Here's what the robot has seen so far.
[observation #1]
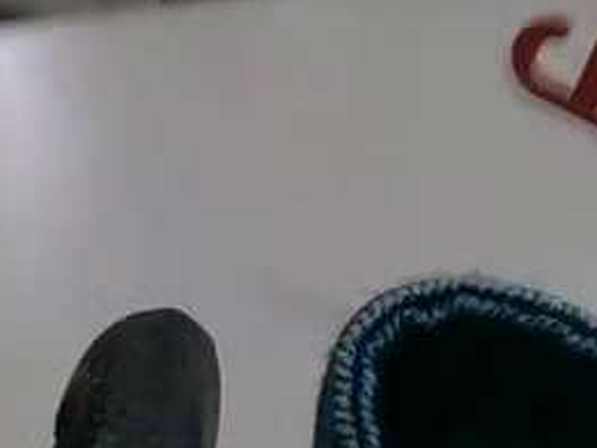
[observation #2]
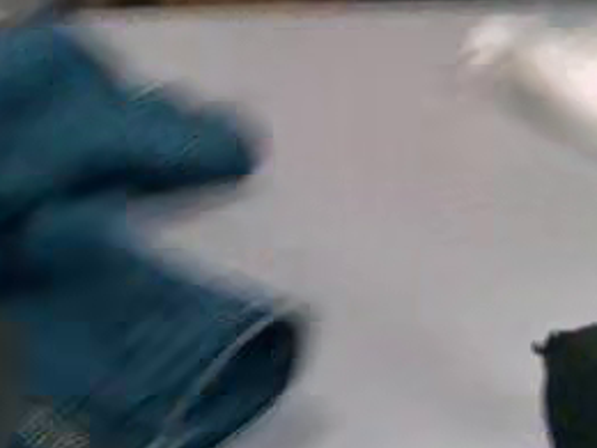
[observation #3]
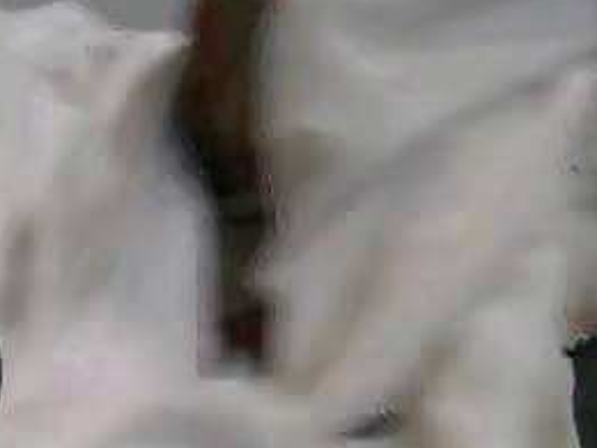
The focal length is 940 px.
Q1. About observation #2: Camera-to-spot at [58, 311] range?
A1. 29.7 centimetres

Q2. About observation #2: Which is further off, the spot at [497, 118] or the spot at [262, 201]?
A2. the spot at [497, 118]

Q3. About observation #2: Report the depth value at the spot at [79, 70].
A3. 43.5 centimetres

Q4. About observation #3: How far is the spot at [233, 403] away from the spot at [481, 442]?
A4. 6.1 centimetres

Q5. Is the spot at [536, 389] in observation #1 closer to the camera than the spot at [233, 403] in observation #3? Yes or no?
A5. yes

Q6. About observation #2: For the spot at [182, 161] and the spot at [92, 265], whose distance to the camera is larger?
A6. the spot at [182, 161]

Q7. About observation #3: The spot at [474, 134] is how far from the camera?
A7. 25.4 centimetres

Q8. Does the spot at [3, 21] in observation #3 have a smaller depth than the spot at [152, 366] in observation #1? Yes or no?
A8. no

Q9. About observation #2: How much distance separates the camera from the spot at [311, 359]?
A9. 30.7 centimetres

